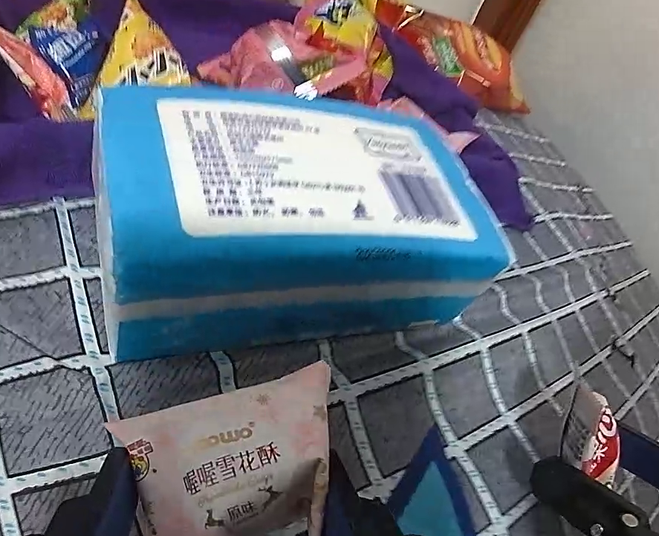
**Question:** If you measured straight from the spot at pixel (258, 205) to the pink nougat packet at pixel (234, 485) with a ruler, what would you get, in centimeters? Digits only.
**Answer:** 7.8

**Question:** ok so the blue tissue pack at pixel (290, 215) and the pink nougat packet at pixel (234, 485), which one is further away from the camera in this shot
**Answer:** blue tissue pack

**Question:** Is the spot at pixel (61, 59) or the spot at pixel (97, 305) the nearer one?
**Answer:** spot at pixel (97, 305)

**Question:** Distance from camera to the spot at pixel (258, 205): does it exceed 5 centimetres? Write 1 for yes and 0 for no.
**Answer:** 1

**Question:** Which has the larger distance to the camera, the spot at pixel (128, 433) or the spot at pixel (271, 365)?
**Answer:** spot at pixel (271, 365)

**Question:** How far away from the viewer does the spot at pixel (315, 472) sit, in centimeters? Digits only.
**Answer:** 10.6

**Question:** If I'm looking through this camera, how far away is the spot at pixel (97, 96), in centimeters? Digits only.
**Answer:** 14.3

